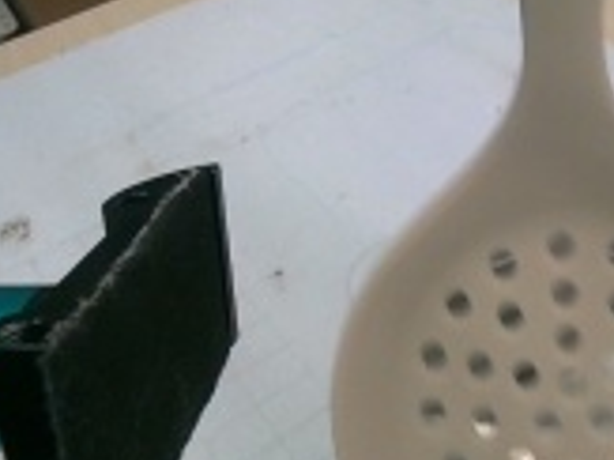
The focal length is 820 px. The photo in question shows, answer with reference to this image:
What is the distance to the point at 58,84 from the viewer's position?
572 millimetres

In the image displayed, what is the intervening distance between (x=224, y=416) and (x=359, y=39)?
0.939ft

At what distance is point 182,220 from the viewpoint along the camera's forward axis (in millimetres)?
94

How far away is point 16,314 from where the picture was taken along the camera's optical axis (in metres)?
0.076

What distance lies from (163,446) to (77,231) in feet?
1.214

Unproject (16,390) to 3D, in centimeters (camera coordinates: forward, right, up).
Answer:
(7.1, -2.2, -1.3)

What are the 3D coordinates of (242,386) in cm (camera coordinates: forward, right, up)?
(34.2, -2.4, -6.2)

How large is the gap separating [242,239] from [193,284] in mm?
315

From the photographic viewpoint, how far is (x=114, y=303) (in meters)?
0.080

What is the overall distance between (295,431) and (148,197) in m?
0.240

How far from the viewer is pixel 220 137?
1.578 feet

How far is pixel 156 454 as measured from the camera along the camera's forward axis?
0.289 feet

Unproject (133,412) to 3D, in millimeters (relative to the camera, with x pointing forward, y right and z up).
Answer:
(83, -16, -17)

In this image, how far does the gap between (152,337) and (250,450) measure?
9.55 inches

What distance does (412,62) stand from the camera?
19.54 inches

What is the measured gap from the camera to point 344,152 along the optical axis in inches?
17.48

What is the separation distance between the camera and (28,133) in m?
0.533
